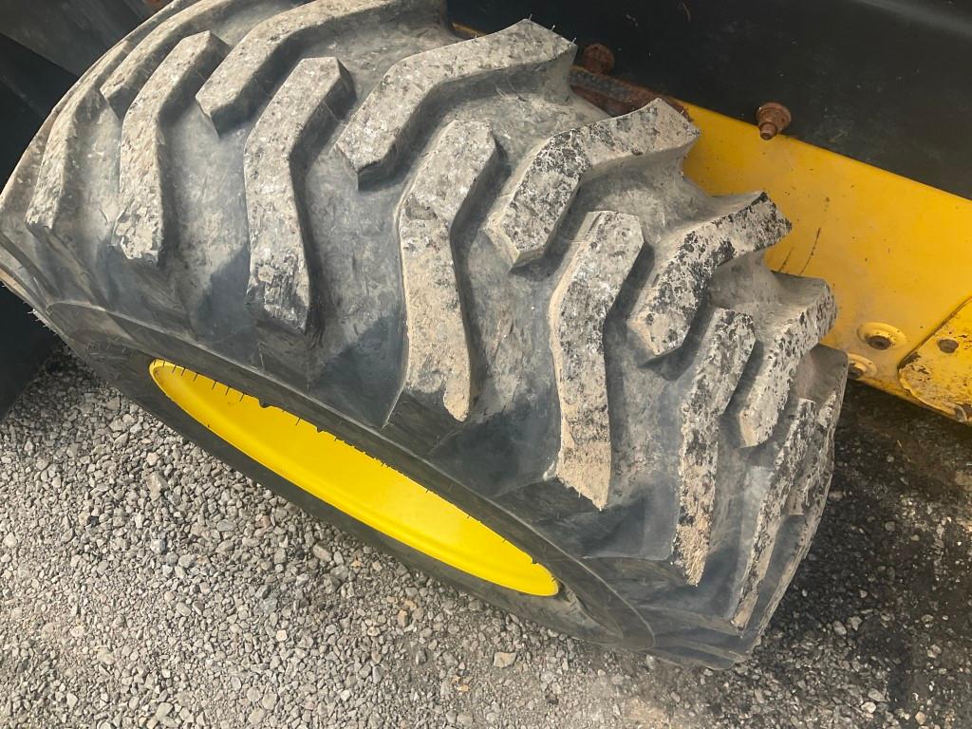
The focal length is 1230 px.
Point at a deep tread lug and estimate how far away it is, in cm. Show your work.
Location: (439, 268)
Endpoints: (430, 407), (453, 121)
Size in the image = sqrt((453 - 430)^2 + (407 - 121)^2) = 287 px
True size ≈ 22.0 cm
Distance = focal length * true size / size in the image = 1230 * 22.0 / 287 = 94.3 cm
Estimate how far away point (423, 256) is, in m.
0.94
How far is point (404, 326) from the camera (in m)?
0.96
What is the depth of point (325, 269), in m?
0.96
